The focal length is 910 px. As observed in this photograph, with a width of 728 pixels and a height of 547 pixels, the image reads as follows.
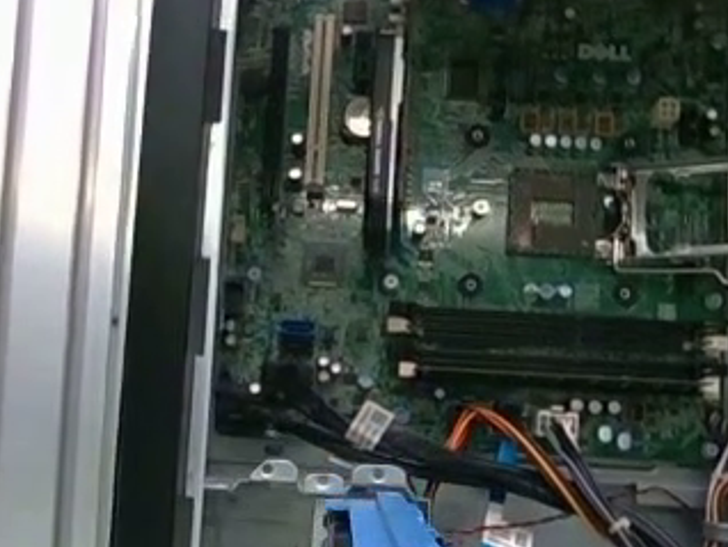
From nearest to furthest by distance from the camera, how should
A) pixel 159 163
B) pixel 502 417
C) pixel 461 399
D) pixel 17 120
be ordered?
1. pixel 159 163
2. pixel 502 417
3. pixel 461 399
4. pixel 17 120

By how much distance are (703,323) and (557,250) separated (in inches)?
3.04

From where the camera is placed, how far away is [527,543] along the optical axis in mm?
380

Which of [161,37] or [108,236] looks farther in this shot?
[108,236]

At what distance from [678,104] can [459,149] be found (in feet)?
0.349

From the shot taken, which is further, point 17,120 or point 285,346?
point 17,120

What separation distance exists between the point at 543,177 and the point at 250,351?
0.542ft

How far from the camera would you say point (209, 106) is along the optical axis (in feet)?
0.986

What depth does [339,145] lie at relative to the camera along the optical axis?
455 mm

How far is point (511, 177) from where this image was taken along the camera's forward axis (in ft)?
1.488

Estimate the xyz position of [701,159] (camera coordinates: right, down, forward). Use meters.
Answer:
(0.163, -0.054, 0.452)

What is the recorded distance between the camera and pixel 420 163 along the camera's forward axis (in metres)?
0.458

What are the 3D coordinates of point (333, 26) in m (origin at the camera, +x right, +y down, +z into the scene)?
(-0.015, -0.119, 0.462)

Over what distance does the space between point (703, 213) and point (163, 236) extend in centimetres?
27.6

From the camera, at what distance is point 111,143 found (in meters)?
0.480

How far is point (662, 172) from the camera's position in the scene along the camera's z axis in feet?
1.482

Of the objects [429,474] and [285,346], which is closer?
[429,474]

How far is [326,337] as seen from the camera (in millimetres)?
436

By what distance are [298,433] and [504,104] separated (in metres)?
0.196

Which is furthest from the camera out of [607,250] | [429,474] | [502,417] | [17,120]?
[17,120]

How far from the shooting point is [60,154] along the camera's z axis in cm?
47.8

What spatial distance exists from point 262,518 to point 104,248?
16.0 cm

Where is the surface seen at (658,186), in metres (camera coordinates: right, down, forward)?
(0.143, -0.041, 0.453)
